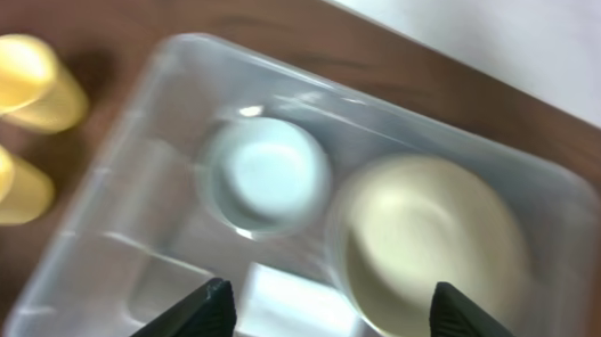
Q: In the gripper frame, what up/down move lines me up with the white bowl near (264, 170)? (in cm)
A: down 9.6
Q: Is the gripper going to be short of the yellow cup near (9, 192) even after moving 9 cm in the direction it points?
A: yes
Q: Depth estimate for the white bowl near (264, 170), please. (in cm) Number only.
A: 41.4
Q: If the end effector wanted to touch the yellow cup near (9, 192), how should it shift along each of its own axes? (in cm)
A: left 27.4, down 7.3, forward 20.5
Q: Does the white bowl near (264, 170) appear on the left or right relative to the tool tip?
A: left
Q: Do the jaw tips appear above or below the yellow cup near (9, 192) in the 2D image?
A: below
